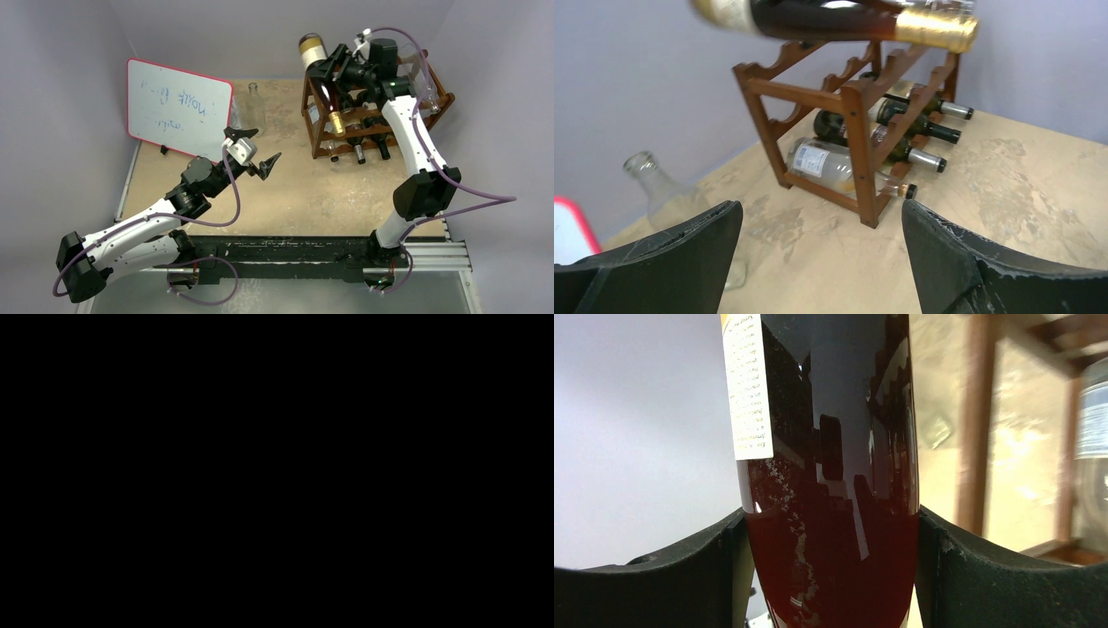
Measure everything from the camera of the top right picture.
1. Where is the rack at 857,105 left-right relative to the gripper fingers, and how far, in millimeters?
Right by 34 mm
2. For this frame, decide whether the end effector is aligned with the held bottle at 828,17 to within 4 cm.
Yes
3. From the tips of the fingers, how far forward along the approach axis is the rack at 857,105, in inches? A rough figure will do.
7 in
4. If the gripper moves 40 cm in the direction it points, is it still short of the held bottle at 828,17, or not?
No
